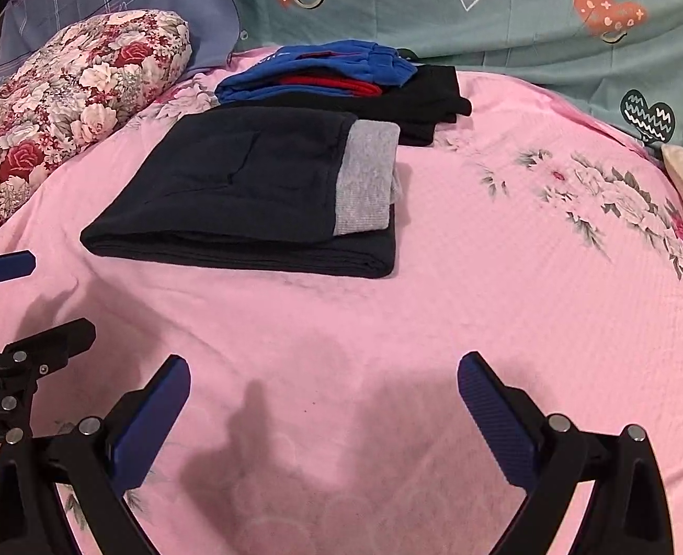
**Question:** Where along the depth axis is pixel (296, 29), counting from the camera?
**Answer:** 50.3 cm

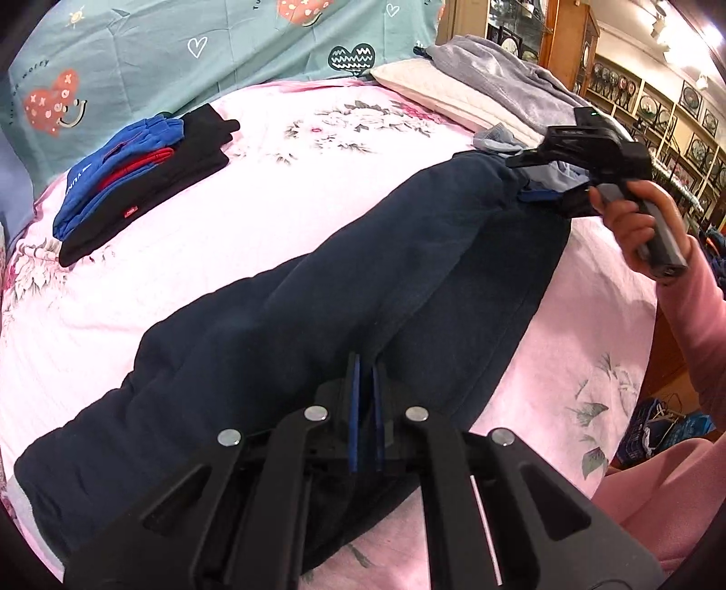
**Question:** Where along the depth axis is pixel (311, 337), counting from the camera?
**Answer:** 12.3 cm

